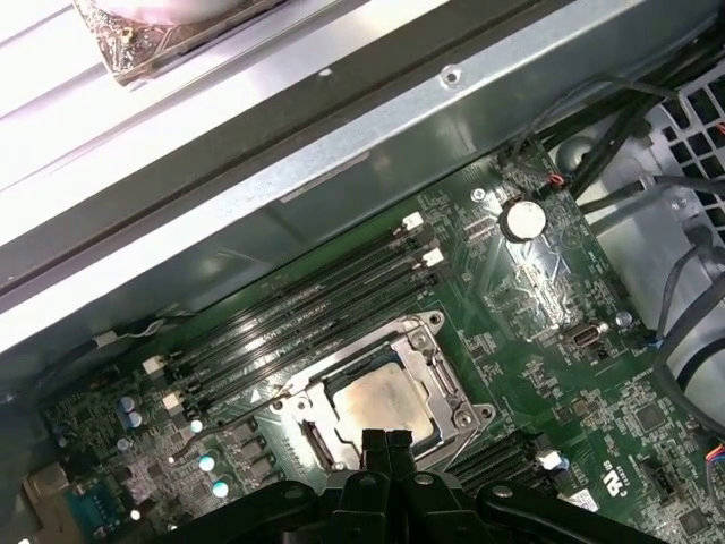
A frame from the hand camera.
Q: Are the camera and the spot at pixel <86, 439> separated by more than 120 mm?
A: Yes.
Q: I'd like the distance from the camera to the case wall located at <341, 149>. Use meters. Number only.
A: 0.090
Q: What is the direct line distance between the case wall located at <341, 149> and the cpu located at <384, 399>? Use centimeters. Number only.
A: 16.3
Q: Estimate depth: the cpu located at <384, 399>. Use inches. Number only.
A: 8.9
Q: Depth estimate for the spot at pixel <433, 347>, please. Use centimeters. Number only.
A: 23.2
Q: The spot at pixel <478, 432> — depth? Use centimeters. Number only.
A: 23.1
